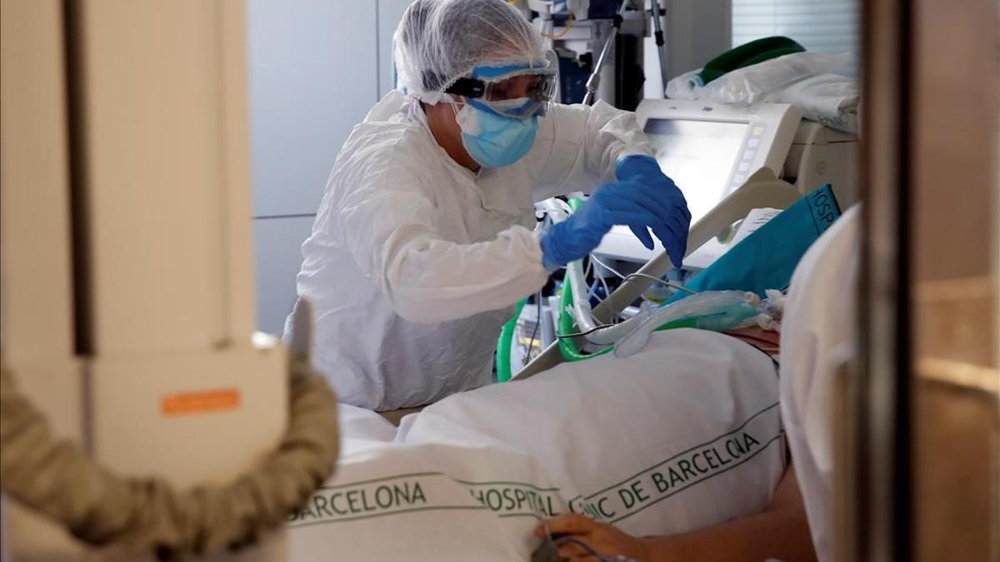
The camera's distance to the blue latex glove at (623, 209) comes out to 8 ft.
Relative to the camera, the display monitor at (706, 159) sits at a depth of 11 ft.
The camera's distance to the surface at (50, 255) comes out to 5 ft.
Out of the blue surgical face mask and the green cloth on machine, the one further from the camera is the green cloth on machine.
